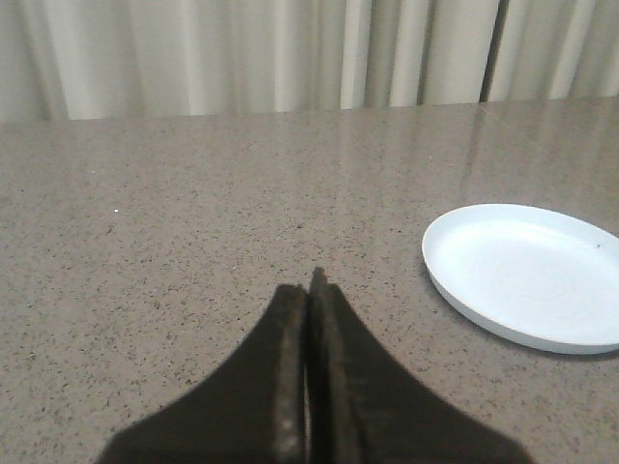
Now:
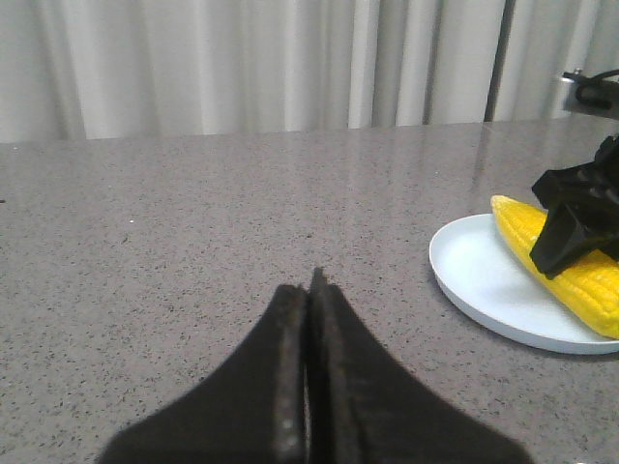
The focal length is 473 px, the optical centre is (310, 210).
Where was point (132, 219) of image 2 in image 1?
[116, 208]
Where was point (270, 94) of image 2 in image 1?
[259, 73]
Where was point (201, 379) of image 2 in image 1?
[190, 381]
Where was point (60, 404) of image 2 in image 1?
[42, 409]
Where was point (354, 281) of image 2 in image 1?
[345, 275]
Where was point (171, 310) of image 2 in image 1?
[157, 308]
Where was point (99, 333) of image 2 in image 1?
[82, 333]
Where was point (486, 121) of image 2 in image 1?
[482, 101]
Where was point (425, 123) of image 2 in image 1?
[419, 103]
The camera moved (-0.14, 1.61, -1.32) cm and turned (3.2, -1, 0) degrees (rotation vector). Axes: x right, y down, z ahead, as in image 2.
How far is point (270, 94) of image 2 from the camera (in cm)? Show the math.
Same point in image 1: (259, 73)
Lens distortion: small
Without the rotation = (259, 73) rotated by (-3.2, 1, 0) degrees = (268, 101)
Disparity in y = 101 - 94 = 7 px, too small to triangulate
Depth by eye ~ 76.5 cm
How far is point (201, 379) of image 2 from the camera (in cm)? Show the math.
Same point in image 1: (190, 381)
Lens distortion: small
Without the rotation = (190, 381) rotated by (-3.2, 1, 0) degrees = (196, 411)
Disparity in y = 411 - 379 = 32 px
Pixels from centre = 411 - 210 = 201 px
Depth = (focal length * move down - pixels from centre * move ahead) / disparity = (473 * 1.61 - 201 * (-1.32)) / 32 = (761.53 - (-265.32)) / 32 = 1026.85 / 32 = 32.1 cm
